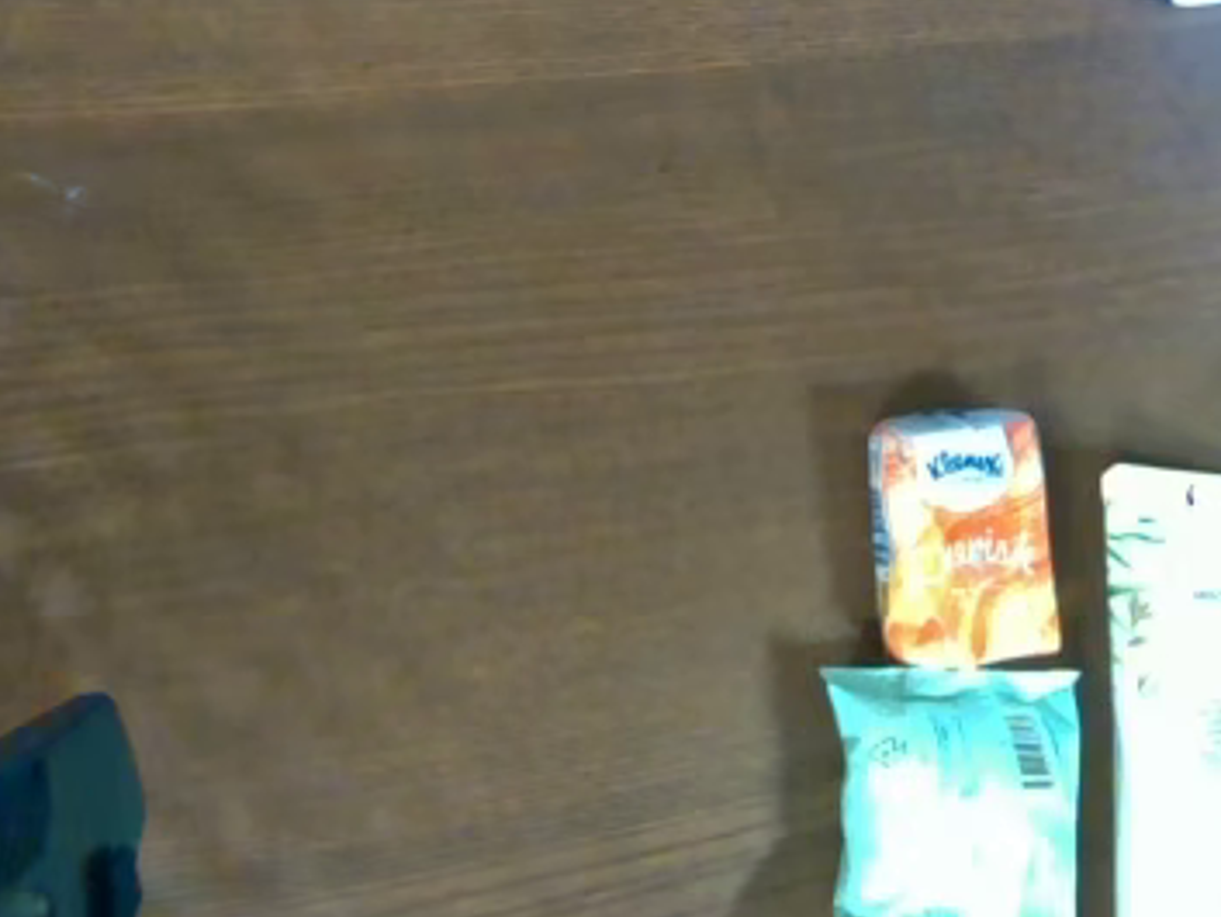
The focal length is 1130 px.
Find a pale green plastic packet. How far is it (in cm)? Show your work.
Pixel: (959, 738)
Endpoints: (845, 821), (1073, 821)
Apparent size = 1073 − 845 = 228 px
Physical size ≈ 7.0 cm
Depth = focal length × physical size ÷ apparent size = 1130 × 7.0 ÷ 228 = 34.7 cm
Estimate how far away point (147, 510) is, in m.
0.346
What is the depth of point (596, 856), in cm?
35.3
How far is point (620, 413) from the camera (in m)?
0.369
